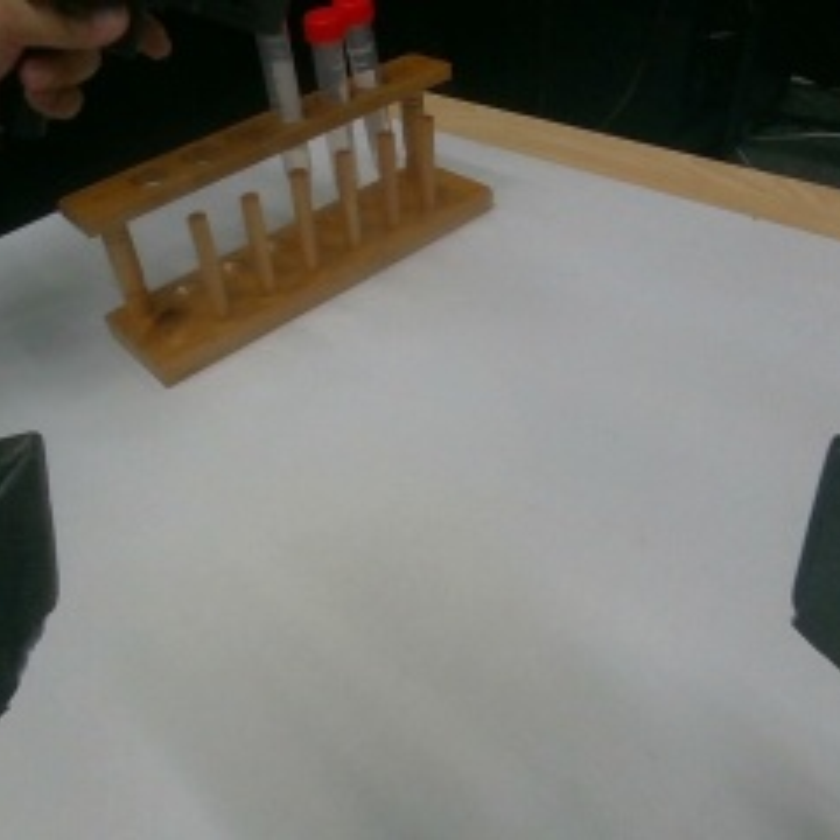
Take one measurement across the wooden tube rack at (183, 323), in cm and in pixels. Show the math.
Real size ≈ 20.1 cm
Edges: (120, 289), (432, 155)
Apparent size = sqrt((432 - 120)^2 + (289 - 155)^2) = 340 px
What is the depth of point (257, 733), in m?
0.249
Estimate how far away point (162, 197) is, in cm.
36.8
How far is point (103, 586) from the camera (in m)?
0.302
